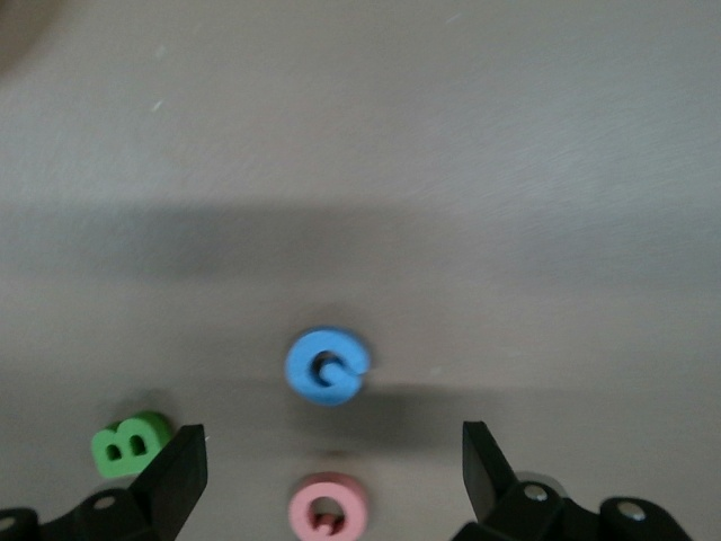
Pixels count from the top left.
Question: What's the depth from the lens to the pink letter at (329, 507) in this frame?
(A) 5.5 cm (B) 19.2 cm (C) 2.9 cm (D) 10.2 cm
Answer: B

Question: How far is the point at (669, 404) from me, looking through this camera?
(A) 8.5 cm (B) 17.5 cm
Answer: B

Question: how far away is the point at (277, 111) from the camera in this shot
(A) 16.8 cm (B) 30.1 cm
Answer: A

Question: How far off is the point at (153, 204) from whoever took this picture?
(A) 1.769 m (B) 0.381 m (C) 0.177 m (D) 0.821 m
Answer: C

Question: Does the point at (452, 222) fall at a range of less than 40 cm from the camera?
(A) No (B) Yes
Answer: B

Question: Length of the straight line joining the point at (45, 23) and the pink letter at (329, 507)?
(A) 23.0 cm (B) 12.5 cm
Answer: A

